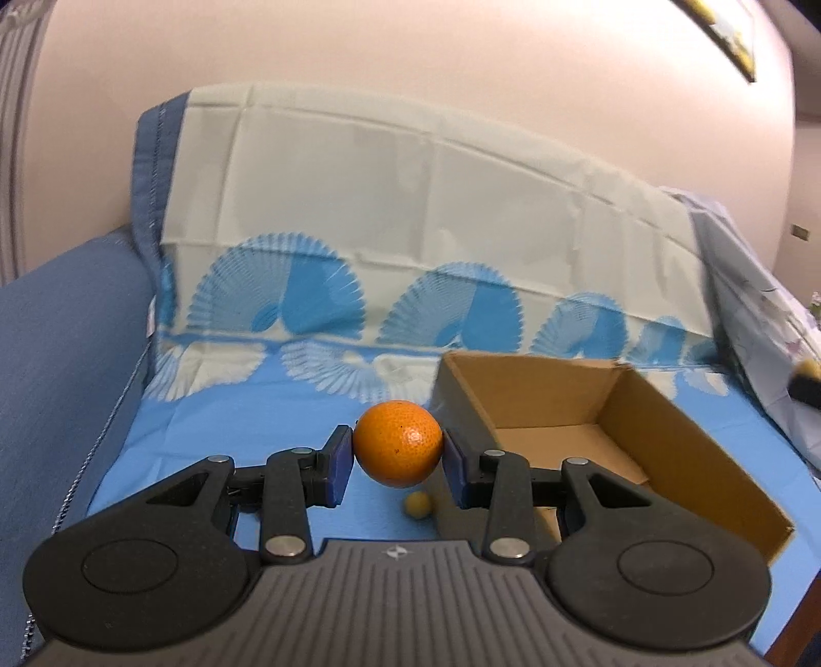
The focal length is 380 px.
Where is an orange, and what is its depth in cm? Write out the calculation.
Pixel: (397, 438)
Opposite edges: (377, 481), (416, 404)
Apparent size = sqrt((416 - 377)**2 + (481 - 404)**2) = 86 px
Physical size ~ 3.4 cm
Depth = focal length * physical size / apparent size = 380 * 3.4 / 86 = 15.0 cm
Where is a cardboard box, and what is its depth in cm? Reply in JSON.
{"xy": [548, 411], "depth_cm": 45.7}
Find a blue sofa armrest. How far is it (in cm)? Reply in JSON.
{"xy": [72, 320], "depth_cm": 27.1}
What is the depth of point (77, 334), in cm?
26.9
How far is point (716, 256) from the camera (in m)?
0.772
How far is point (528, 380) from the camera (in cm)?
42.7
